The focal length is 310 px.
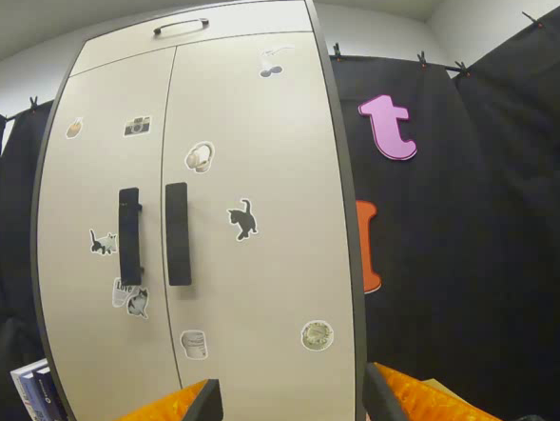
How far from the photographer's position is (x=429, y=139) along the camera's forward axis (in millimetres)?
937

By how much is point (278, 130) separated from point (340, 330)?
318 mm

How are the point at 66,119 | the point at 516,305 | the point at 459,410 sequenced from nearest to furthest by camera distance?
the point at 459,410, the point at 66,119, the point at 516,305

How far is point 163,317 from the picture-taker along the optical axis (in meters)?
0.356

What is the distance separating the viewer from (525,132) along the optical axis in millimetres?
730

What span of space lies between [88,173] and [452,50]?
2238 millimetres

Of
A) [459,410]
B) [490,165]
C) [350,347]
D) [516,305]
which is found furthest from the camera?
[490,165]

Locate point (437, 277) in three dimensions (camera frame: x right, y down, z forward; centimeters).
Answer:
(49.2, 22.3, 83.2)

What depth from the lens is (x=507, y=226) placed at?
2.606ft

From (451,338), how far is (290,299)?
76.2 centimetres

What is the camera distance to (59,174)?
420 mm

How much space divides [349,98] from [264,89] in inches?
25.81

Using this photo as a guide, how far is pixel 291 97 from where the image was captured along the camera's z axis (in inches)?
17.09

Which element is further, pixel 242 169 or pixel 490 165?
pixel 490 165

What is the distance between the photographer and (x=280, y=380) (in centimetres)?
33.9

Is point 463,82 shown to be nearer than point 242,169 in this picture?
No

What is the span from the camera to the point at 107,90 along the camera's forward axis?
0.462 m

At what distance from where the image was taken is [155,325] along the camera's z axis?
0.353m

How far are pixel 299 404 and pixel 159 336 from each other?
0.218 m

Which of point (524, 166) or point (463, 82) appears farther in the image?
point (463, 82)

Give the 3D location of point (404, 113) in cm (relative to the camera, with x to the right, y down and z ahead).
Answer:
(43.2, -39.6, 96.2)

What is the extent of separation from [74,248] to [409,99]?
1.123 m

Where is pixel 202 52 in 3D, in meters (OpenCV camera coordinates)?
(-0.136, -0.324, 0.465)
